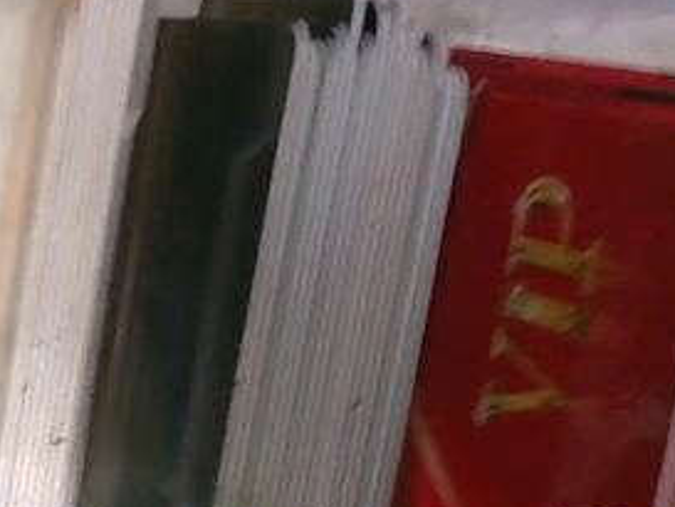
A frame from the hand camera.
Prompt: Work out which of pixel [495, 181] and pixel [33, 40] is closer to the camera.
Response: That would be pixel [495, 181].

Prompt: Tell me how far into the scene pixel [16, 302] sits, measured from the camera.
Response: Depth: 6.7 inches.

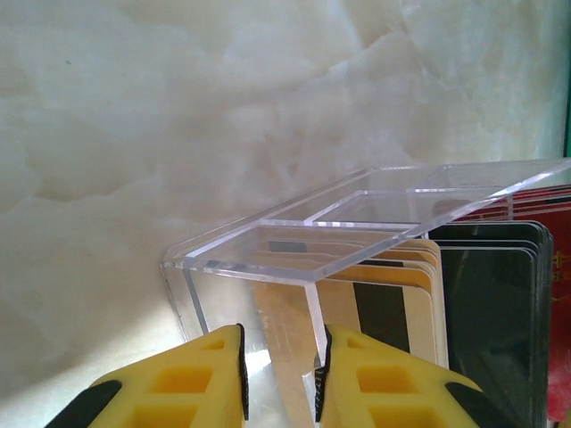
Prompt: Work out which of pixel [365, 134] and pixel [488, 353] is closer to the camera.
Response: That would be pixel [488, 353].

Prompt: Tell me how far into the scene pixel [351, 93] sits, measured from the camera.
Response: Depth: 5.5 inches.

